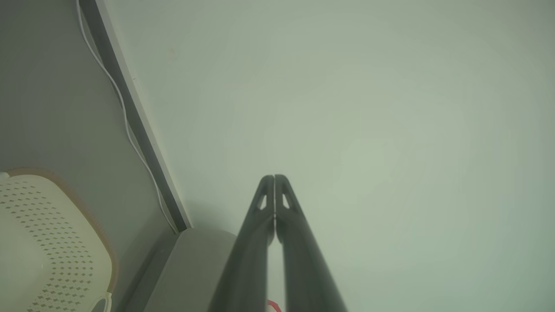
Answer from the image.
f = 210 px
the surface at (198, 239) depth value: 74.5 centimeters
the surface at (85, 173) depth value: 52.1 centimeters
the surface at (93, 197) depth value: 53.9 centimeters
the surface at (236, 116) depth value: 67.3 centimeters
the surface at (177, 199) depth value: 86.3 centimeters
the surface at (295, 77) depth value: 60.2 centimeters
